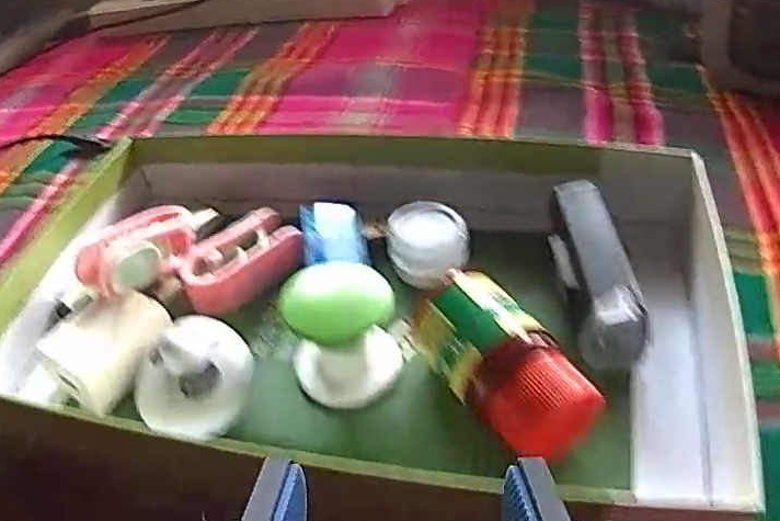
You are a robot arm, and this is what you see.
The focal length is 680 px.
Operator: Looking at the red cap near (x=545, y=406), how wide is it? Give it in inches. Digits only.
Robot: 1.1
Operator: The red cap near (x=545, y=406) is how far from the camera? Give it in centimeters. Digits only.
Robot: 17.0
